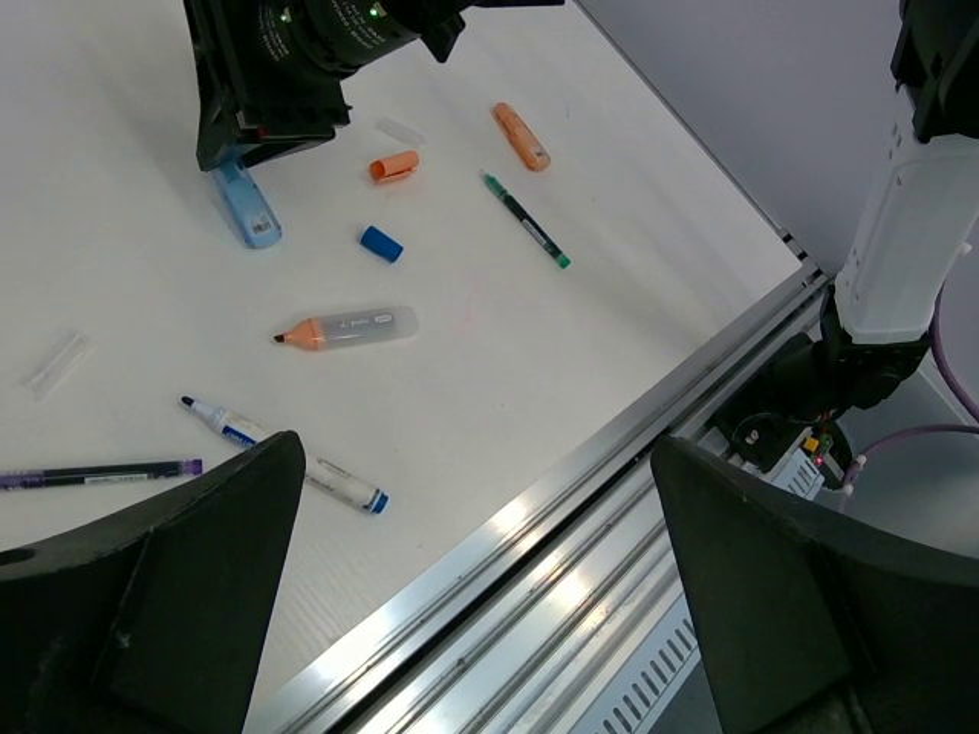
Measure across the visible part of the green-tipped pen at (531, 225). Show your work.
Real size ≈ 11.9 cm
Edge pixels: (484, 173), (568, 266)
Size in pixels = √((568 - 484)² + (266 - 173)²) = 125 px
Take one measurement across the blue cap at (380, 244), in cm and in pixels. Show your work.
Real size ≈ 3.3 cm
Edge pixels: (362, 232), (398, 256)
Size in pixels = √((398 - 362)² + (256 - 232)²) = 43 px
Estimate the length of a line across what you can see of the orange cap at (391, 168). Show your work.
Real size ≈ 4.5 cm
Edge pixels: (371, 174), (420, 160)
Size in pixels = √((420 - 371)² + (174 - 160)²) = 51 px
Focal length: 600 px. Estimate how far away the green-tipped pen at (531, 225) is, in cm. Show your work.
Depth = focal length × real size / size in pixels = 600 × 11.9 / 125 = 57.1 cm
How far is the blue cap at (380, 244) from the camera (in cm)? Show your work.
Depth = focal length × real size / size in pixels = 600 × 3.3 / 43 = 46.0 cm
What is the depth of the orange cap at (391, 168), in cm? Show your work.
Depth = focal length × real size / size in pixels = 600 × 4.5 / 51 = 52.9 cm
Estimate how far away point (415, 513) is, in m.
0.392
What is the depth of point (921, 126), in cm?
31.7
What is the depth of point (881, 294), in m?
0.424
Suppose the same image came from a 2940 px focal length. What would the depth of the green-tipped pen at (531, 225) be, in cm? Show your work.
Depth = focal length × real size / size in pixels = 2940 × 11.9 / 125 = 279.9 cm
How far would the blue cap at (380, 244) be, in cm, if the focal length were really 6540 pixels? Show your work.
Depth = focal length × real size / size in pixels = 6540 × 3.3 / 43 = 501.9 cm
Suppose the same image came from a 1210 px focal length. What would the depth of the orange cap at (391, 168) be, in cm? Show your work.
Depth = focal length × real size / size in pixels = 1210 × 4.5 / 51 = 106.8 cm
